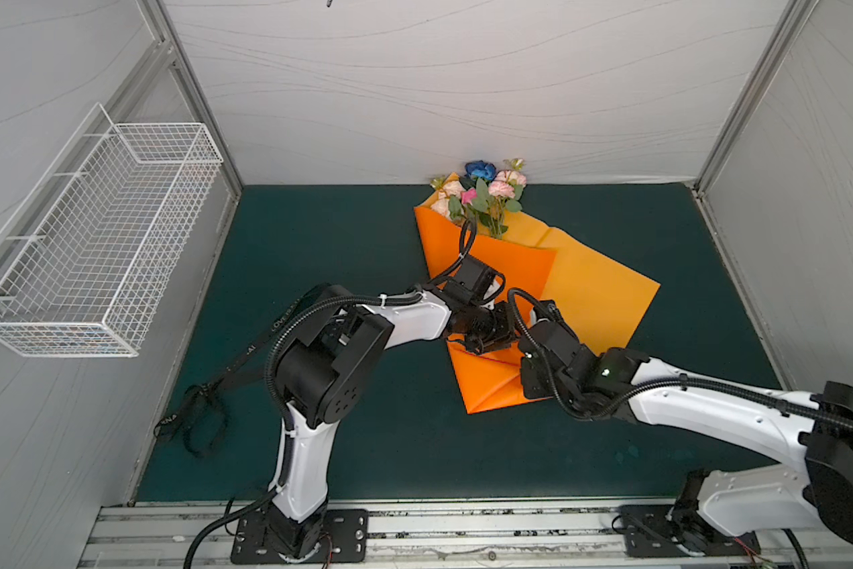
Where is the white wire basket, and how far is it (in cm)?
(85, 265), 69.6 cm
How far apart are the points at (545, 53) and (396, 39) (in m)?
0.30
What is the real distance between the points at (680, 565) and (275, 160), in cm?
112.8
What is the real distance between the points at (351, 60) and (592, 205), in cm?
65.4
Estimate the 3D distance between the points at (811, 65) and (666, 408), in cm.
76.2
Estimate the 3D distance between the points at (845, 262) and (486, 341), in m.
0.62
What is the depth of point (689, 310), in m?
1.02
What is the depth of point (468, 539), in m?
0.77
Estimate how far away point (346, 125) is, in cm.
111.4
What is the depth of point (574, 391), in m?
0.63
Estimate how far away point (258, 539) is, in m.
0.74
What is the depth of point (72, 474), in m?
0.72
